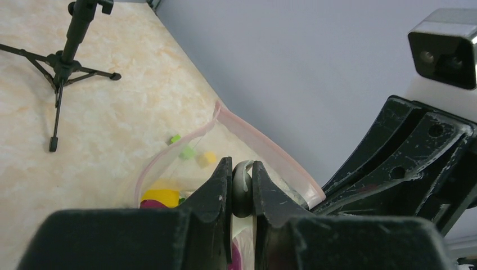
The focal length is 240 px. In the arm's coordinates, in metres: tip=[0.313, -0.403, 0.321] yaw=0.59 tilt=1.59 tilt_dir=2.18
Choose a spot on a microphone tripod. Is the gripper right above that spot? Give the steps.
Microphone tripod: pixel (85, 14)
Where the gripper would land: (97, 264)
Gap right in the picture: about -0.150 m
Gap up in the picture: about 0.218 m
Picture right, in the arm's axes = (cos(yaw), sin(yaw)) = (cos(0.59), sin(0.59)) = (0.831, 0.556)
Picture up, in the arm's axes = (-sin(yaw), cos(yaw)) = (-0.556, 0.831)
Move = gap right * picture right + gap up * picture up = -0.150 * (0.831, 0.556) + 0.218 * (-0.556, 0.831) = (-0.246, 0.098) m
Target = tip + move = (0.313, -0.403) + (-0.246, 0.098) = (0.067, -0.305) m
Distance to move = sqrt((-0.246)^2 + 0.098^2) = 0.265 m
Lined up (within 0.02 m)? 0.265 >= 0.02, so no
